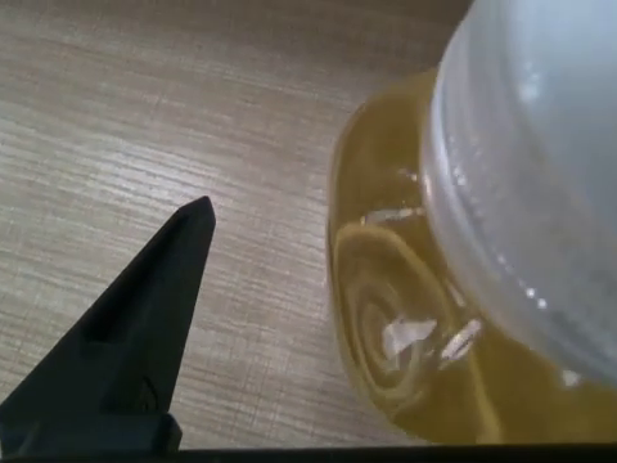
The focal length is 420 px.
Say how much deeper the spot at pixel 40,95 sits than the spot at pixel 208,380.
1. 2 centimeters
2. 5 centimeters
=> 2
Say how much deeper the spot at pixel 286,48 sits than the spot at pixel 28,338.
1. 3 centimeters
2. 2 centimeters
=> 1
Is the spot at pixel 291,418 nearer than 12 centimeters to the camera or not?
1. Yes
2. No
=> 2
